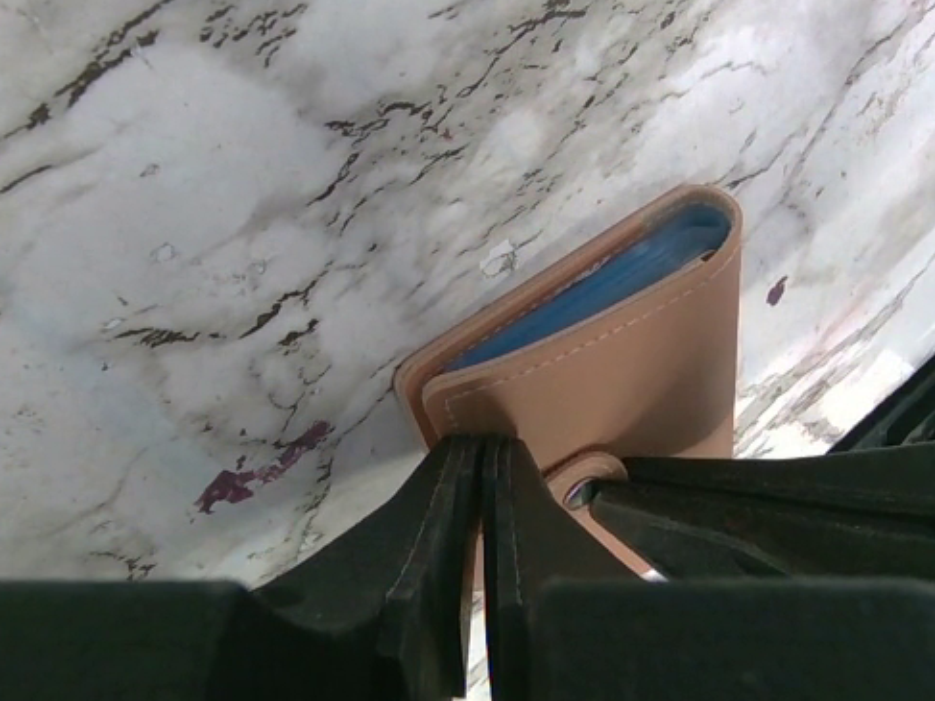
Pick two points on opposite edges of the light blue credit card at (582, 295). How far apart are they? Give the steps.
True size ~ 6.3 cm
Edges: (453, 369), (725, 214)
Size in the image = sqrt((725 - 453)**2 + (369 - 214)**2) = 313 px
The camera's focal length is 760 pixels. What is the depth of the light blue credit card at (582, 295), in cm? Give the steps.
Distance = focal length * true size / size in the image = 760 * 6.3 / 313 = 15.3 cm
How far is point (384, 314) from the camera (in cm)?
12.7
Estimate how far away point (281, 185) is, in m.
0.102
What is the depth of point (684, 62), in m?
0.136
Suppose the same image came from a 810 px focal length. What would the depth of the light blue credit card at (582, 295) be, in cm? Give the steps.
Distance = focal length * true size / size in the image = 810 * 6.3 / 313 = 16.3 cm
